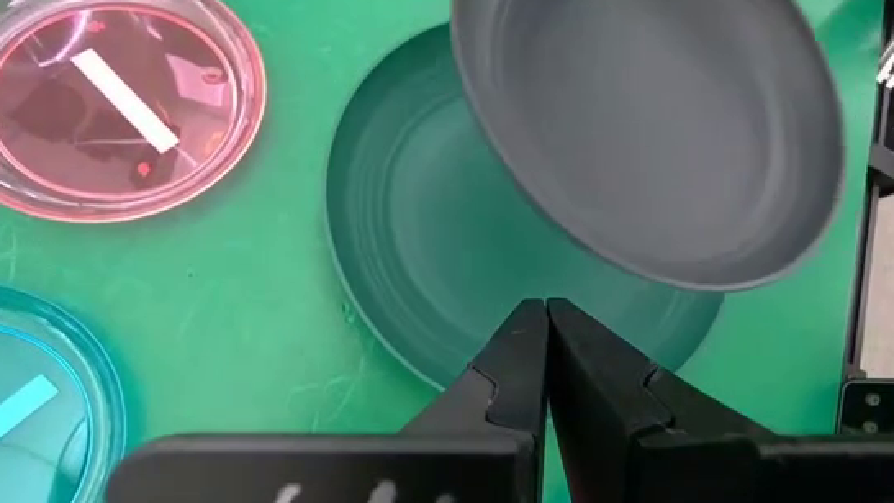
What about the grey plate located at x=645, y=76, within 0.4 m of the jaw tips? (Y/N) Y
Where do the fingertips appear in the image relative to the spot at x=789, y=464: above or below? Above
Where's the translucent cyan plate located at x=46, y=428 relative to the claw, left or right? Left
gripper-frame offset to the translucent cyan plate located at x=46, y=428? Left 0.227 m, down 0.120 m, forward 0.110 m
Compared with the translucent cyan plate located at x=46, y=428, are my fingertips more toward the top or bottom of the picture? Top
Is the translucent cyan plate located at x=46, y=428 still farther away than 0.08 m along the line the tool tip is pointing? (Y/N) Y
